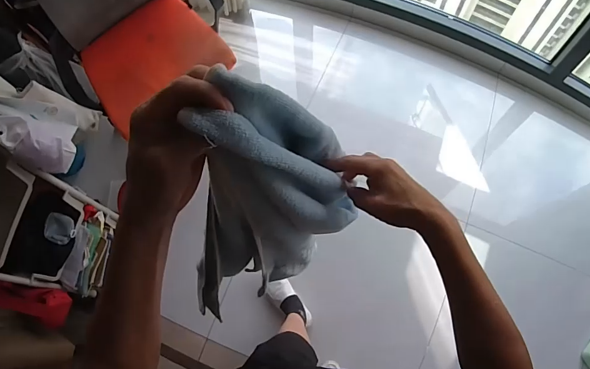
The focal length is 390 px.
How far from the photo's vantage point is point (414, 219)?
407mm

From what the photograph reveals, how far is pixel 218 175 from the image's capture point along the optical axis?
34.5 cm

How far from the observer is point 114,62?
1228 mm

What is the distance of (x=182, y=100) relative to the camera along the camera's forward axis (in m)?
0.26

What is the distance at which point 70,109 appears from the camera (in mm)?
929

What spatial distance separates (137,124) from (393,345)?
3.894ft

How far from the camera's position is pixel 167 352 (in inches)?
49.42

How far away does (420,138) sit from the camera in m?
2.27

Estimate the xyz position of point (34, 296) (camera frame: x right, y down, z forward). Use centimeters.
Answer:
(-81.7, 32.7, 95.8)

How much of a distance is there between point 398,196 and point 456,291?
12.9cm

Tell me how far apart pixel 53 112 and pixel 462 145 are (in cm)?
150.0

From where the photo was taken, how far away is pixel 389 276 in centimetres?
118.2

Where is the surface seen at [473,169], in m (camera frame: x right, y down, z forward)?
(0.732, -0.072, 1.466)

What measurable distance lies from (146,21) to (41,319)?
42.89 inches

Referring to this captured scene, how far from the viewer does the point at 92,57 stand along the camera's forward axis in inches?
49.67

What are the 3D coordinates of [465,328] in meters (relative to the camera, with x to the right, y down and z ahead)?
(0.194, 0.163, 0.386)
